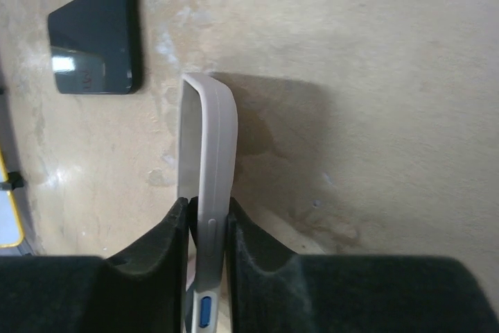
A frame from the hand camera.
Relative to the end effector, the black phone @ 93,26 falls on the left.
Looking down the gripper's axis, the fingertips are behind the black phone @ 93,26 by 13.8 centimetres.
